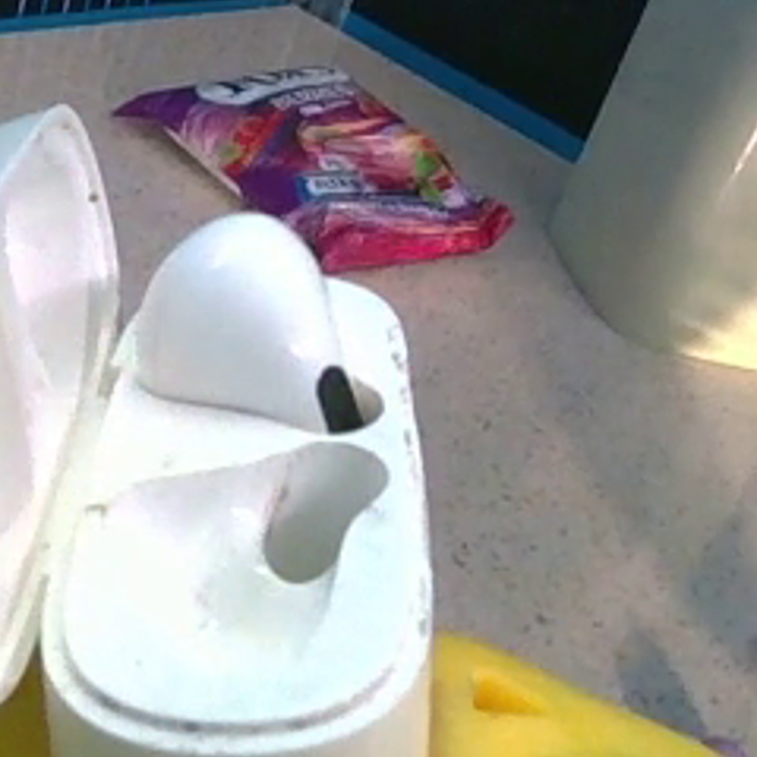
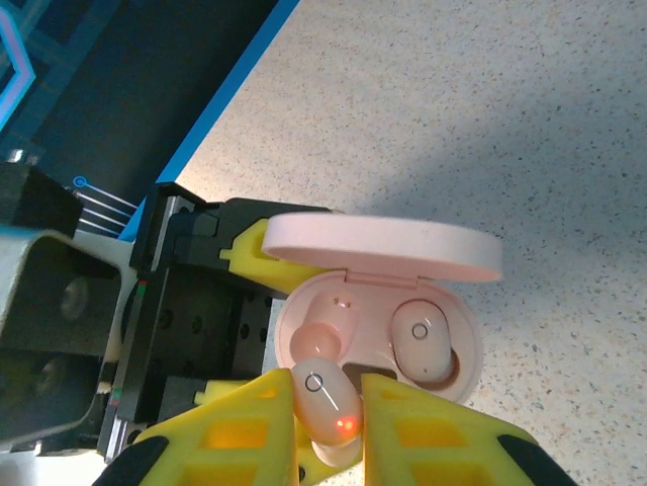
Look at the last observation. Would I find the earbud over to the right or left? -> Right
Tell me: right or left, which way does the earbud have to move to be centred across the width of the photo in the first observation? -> Right
